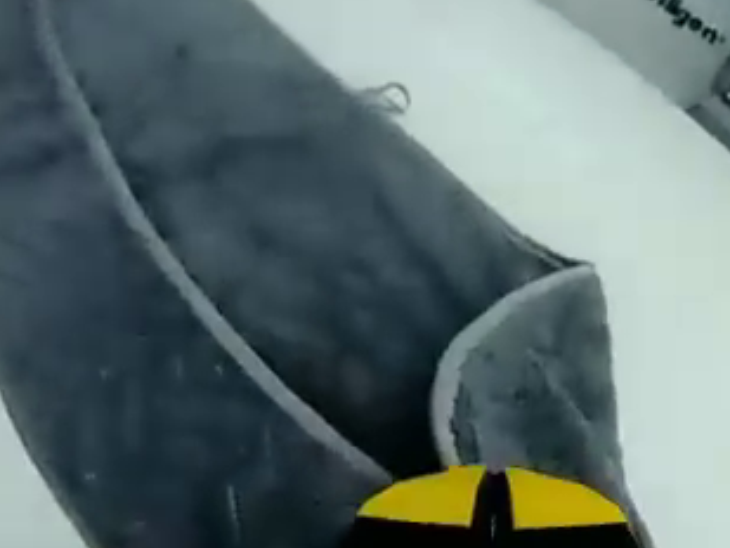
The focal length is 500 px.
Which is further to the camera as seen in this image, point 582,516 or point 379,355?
point 379,355

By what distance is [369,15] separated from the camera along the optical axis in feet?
1.467

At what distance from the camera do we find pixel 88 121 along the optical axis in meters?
0.215

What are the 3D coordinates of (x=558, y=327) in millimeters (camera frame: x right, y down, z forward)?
(83, 24, 204)

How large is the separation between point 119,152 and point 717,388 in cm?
36.1

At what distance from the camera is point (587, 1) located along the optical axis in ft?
7.151

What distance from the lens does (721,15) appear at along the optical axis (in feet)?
5.725

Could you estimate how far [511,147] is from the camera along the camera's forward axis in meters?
0.362

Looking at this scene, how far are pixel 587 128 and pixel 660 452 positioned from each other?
365mm

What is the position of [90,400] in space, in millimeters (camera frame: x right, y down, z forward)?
(-89, 40, 139)

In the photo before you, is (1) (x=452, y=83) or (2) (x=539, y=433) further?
(1) (x=452, y=83)

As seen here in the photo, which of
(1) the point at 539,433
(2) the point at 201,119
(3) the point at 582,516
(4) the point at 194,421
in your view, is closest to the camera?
(3) the point at 582,516

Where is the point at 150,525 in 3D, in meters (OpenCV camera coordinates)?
(-0.065, 0.072, 0.122)

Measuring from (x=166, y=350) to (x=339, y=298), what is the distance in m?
0.073

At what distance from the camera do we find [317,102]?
0.297 meters

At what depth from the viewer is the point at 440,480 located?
3.92 inches

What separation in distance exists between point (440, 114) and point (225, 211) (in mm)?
204

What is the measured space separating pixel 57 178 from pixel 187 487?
14.1cm

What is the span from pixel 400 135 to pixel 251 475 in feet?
0.745

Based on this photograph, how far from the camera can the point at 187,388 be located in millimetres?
155

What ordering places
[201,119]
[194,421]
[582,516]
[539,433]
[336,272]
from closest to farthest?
[582,516] < [194,421] < [539,433] < [336,272] < [201,119]

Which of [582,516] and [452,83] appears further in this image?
[452,83]

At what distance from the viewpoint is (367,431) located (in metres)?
0.167
